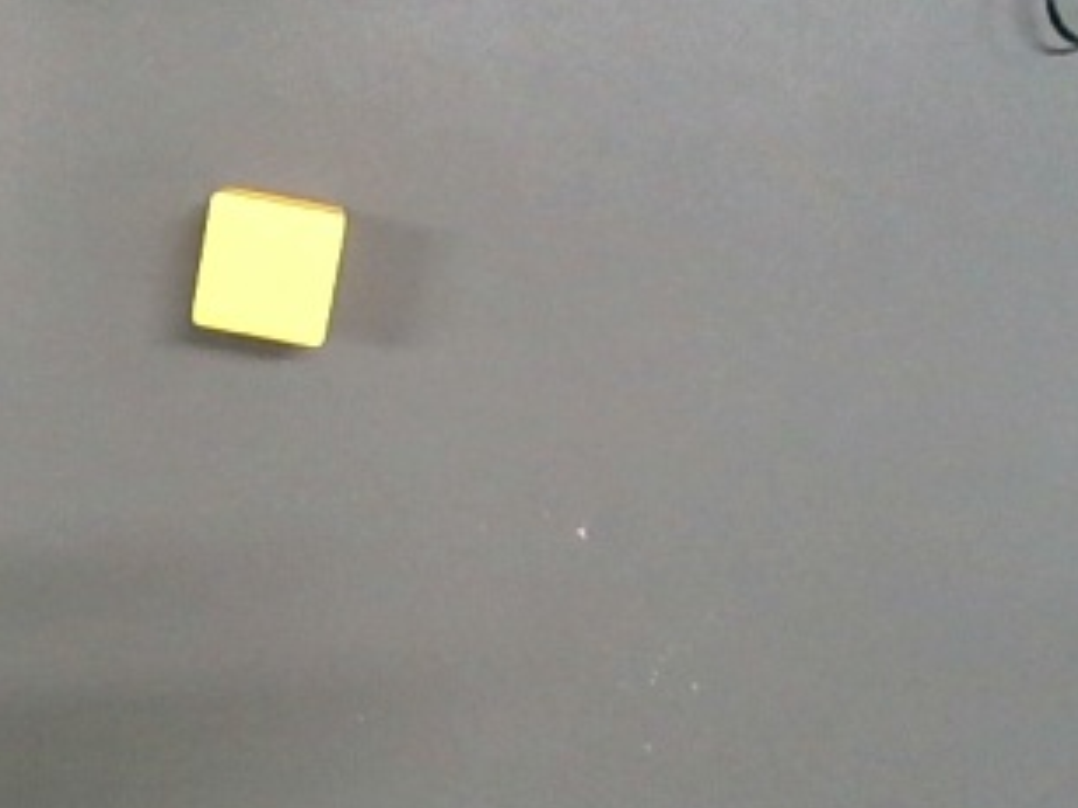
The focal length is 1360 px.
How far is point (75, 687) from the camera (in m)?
0.58
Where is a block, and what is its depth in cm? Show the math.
Pixel: (274, 243)
Edges: (256, 336), (280, 198)
Size in the image = √((280 - 256)² + (336 - 198)²) = 140 px
Physical size ≈ 5.2 cm
Distance = focal length · physical size / size in the image = 1360 · 5.2 / 140 = 50.5 cm
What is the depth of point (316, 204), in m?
0.54
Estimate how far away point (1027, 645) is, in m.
0.58
